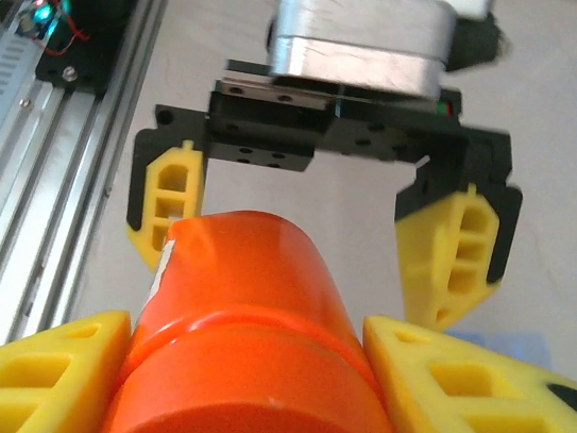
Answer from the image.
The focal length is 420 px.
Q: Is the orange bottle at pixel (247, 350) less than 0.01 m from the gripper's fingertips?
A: No
